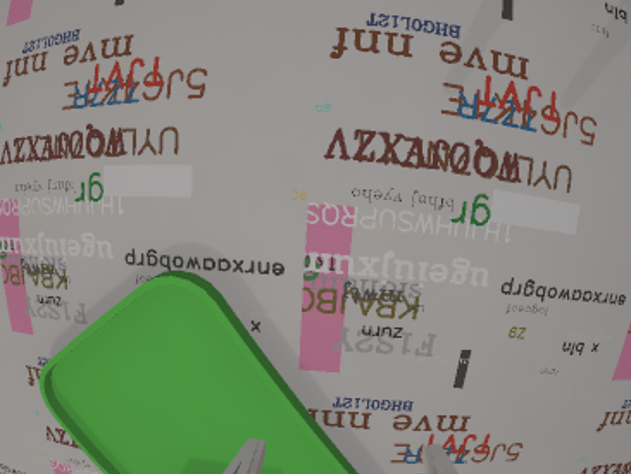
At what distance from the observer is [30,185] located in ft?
0.736

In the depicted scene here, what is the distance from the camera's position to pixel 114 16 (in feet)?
0.666

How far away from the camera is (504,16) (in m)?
0.191

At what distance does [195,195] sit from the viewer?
22.0 cm

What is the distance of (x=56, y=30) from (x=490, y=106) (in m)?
0.271

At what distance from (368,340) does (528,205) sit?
0.122m

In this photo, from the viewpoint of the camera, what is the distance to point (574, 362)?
0.731 ft

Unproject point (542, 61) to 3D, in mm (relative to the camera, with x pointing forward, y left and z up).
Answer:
(193, -126, 106)

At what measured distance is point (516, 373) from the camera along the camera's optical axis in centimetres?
22.7

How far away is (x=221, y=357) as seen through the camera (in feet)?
0.762

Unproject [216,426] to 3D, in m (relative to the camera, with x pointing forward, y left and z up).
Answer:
(0.242, 0.068, -0.124)

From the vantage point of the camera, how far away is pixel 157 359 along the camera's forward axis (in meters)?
0.235
